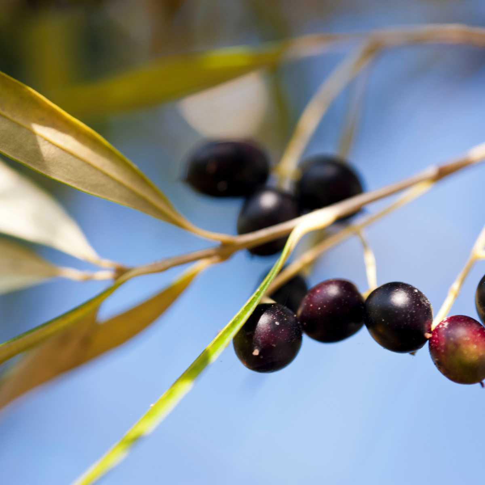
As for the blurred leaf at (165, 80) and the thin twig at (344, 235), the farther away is the blurred leaf.
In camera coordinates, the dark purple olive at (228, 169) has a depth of 179 mm.
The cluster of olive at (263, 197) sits 171 mm from the camera.
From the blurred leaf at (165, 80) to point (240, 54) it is 17 mm.
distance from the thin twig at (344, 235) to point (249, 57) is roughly 60 mm
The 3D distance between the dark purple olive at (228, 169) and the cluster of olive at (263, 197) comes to 11 mm.
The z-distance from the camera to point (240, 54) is 205 mm.
